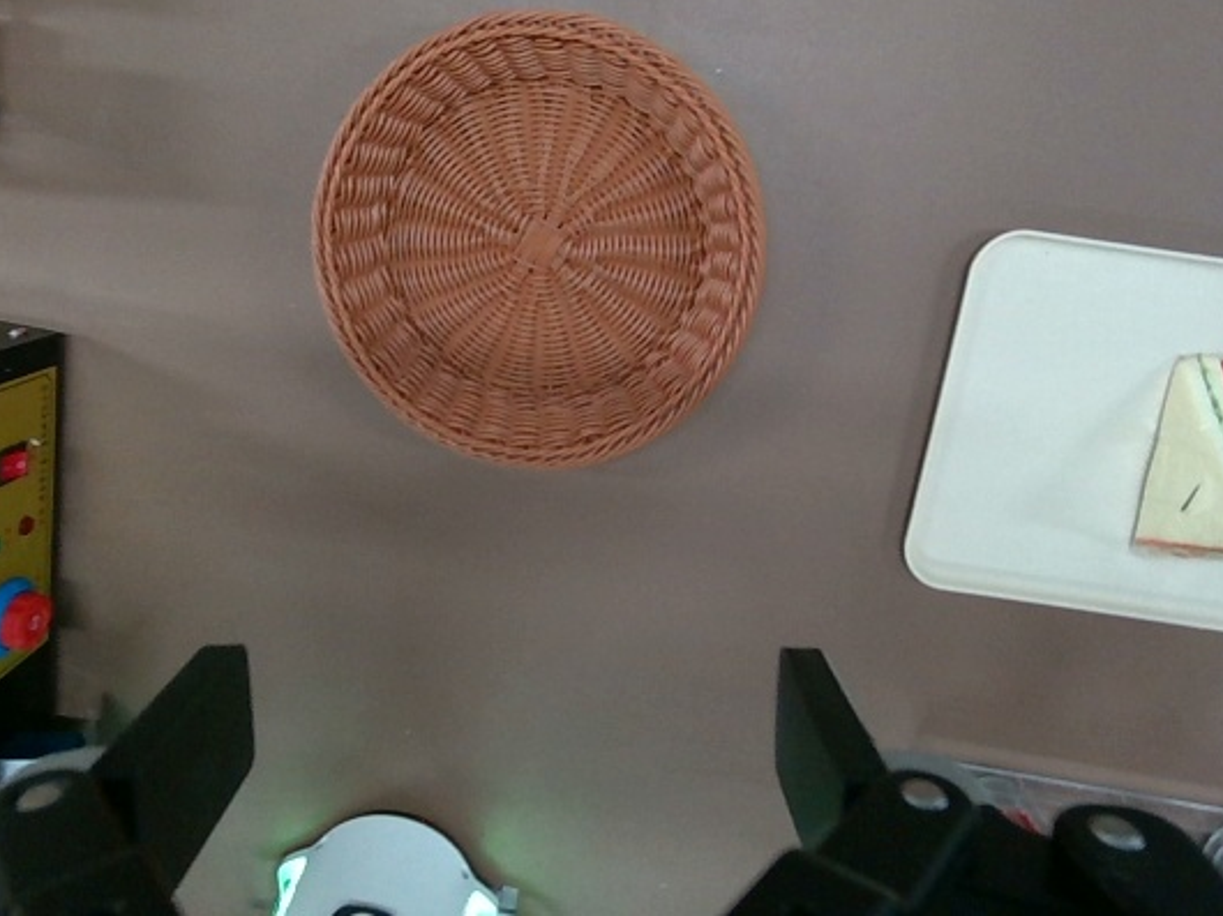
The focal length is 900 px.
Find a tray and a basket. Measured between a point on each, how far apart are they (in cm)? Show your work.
Tray: pixel (1071, 326), depth: about 61.7 cm
Basket: pixel (538, 201), depth: about 61.2 cm
Gap in the image plane: about 37.8 cm
Depth gap = 61.7 - 61.2 = 0.5 cm
Total distance = sqrt(gap in the image plane^2 + depth gap^2) = sqrt(37.8^2 + 0.5^2) = 37.8 cm
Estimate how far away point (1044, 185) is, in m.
0.599
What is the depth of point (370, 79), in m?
0.613
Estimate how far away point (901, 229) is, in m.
0.612
